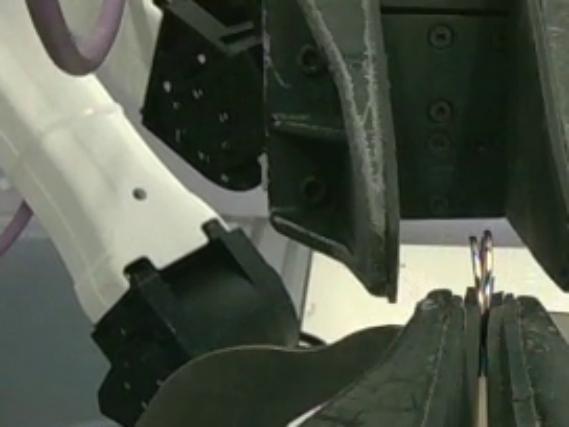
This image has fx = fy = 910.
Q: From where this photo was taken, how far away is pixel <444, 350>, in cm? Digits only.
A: 11.2
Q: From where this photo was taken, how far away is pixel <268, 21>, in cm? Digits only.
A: 20.3
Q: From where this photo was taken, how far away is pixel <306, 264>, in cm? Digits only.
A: 73.3
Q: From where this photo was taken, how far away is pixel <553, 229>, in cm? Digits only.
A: 15.6
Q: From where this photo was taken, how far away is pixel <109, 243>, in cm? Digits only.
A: 45.1
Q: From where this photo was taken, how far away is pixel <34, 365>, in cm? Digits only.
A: 63.6
